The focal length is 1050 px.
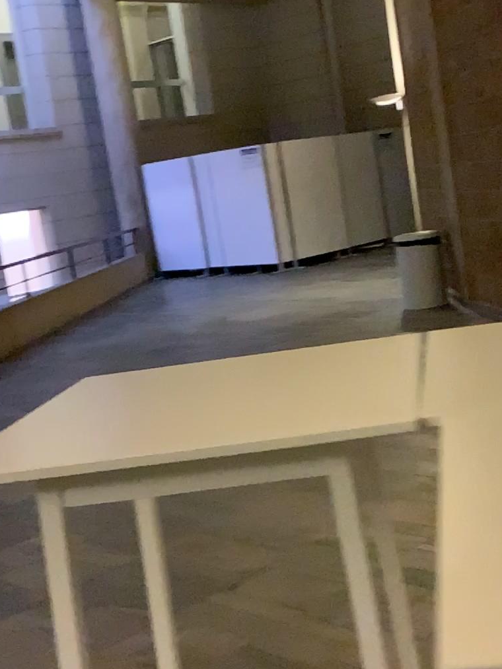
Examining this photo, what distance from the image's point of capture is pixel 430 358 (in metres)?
1.45

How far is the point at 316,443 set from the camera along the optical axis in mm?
1269

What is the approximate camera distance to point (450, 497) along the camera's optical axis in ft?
2.93

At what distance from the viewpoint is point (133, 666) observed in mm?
3405

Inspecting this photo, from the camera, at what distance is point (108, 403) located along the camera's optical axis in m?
1.53

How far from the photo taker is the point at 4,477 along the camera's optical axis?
4.40 feet

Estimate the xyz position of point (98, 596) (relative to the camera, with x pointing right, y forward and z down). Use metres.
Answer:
(-0.59, 4.24, 1.03)

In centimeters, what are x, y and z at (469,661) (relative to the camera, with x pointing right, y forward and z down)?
(13, 62, 19)

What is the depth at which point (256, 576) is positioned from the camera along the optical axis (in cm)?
399

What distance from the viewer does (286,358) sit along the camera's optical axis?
1649 millimetres

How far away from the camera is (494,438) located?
1.05 metres

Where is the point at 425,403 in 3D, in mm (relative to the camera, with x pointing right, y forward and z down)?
(211, 1262, 84)
